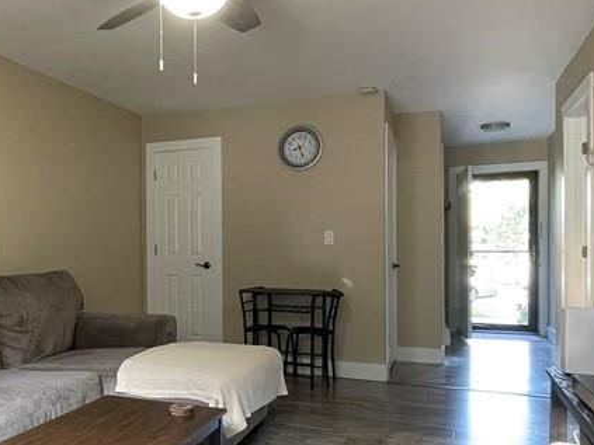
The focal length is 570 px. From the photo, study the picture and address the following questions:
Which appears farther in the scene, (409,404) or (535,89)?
(535,89)

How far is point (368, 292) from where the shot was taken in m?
4.97

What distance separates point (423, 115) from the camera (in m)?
5.94

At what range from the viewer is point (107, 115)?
15.6 ft

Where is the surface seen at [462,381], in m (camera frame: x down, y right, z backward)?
(1.30, 1.25, -4.96)

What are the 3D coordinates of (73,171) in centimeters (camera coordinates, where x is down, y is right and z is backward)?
(-40, -179, -425)

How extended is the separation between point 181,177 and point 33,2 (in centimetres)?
268

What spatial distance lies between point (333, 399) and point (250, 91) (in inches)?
99.1

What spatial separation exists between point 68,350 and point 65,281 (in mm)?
488

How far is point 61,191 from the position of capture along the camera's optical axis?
13.4ft

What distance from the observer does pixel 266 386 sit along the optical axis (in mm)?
2919

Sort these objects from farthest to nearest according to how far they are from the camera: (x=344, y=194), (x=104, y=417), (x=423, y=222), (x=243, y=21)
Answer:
1. (x=423, y=222)
2. (x=344, y=194)
3. (x=243, y=21)
4. (x=104, y=417)

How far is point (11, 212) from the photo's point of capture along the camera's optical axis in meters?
3.53

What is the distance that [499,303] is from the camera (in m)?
8.04

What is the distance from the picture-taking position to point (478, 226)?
797cm

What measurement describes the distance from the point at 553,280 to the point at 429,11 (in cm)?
424

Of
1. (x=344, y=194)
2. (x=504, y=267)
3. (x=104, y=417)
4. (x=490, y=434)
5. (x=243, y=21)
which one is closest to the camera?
(x=104, y=417)

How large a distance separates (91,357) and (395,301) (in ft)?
11.1

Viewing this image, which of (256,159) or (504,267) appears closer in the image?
(256,159)

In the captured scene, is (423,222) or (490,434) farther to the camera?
(423,222)

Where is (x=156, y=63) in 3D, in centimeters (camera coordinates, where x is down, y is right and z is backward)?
(-110, -101, -388)

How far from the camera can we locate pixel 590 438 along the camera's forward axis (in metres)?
1.87

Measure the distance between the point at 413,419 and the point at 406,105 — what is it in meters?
2.96
